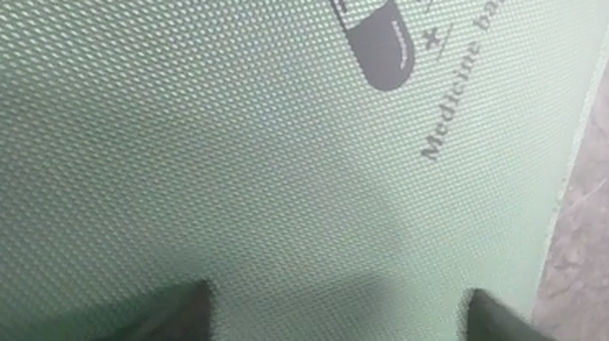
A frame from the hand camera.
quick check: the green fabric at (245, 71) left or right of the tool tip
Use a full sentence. In the photo, the green fabric at (245, 71) is found to the left of the gripper.
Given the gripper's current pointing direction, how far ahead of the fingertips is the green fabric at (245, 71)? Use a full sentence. The axial distance from the jaws to the green fabric at (245, 71) is 3.1 cm.
